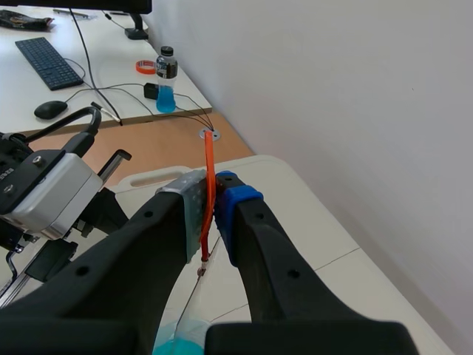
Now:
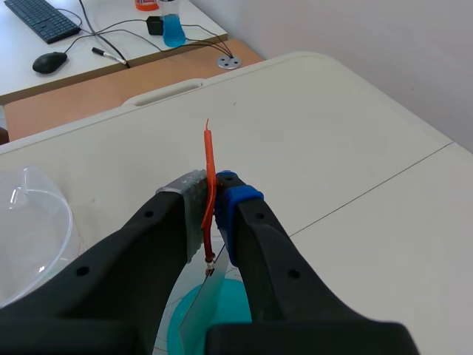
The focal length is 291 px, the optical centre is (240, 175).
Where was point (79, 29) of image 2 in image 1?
[82, 82]
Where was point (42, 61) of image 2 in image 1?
[44, 108]
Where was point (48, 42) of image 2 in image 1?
[51, 89]
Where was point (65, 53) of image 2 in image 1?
[66, 103]
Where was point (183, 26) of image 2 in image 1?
[175, 95]
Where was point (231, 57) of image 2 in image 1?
[212, 130]
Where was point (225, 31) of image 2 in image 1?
[210, 105]
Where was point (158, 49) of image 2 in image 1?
[150, 113]
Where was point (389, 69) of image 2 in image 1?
[332, 173]
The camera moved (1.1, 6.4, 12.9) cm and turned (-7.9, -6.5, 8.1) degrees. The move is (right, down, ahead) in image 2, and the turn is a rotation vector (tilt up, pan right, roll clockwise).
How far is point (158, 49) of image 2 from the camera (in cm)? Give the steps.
Match in image 1: (150, 113)
Lens distortion: small
Without the rotation = (150, 113) rotated by (7.9, 6.5, -8.1) degrees = (172, 84)
Shift in y = 84 − 49 = 35 px
Pixels from centre = 84 − 175 = -91 px
Depth = (focal length × move down − pixels from centre × move ahead) ÷ shift = (291 × 6.4 − (-91) × 12.9) ÷ 35 = (1862.4 − (-1173.9)) ÷ 35 = 3036.3 ÷ 35 = 86.8 cm
